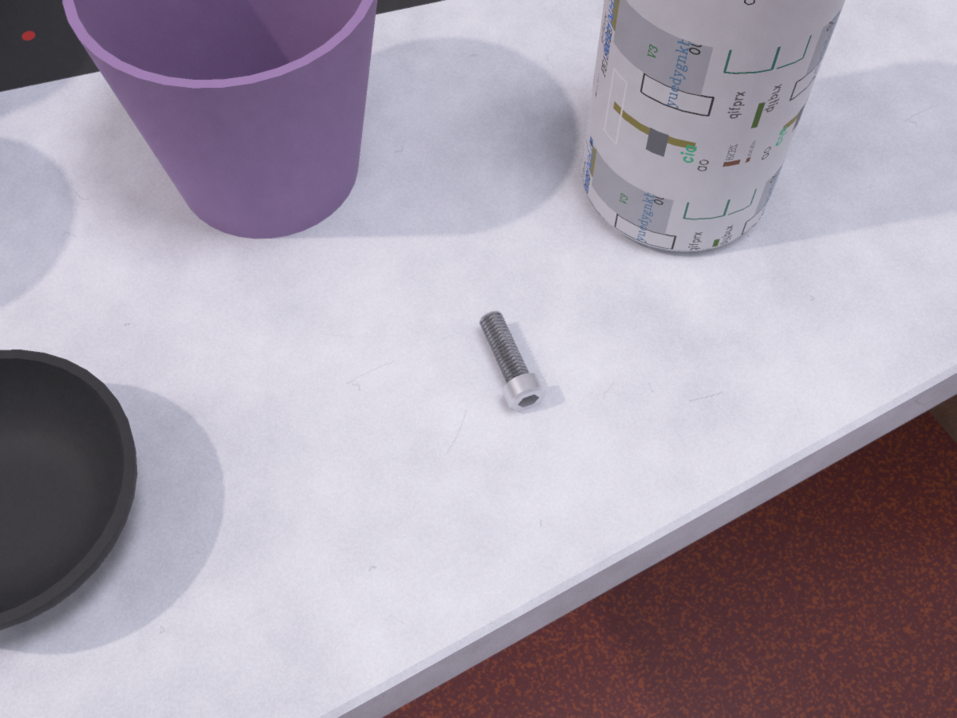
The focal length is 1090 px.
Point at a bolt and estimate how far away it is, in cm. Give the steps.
Pixel: (511, 364)
Edges: (487, 312), (531, 407)
Apparent size = √((531 - 487)² + (407 - 312)²) = 105 px
Actual size ≈ 3.3 cm
Depth = focal length · actual size / apparent size = 1090 · 3.3 / 105 = 34.3 cm
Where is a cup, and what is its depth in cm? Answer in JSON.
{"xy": [246, 127], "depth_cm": 30.8}
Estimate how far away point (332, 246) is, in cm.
36.8
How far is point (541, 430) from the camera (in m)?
0.333
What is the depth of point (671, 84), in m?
0.302
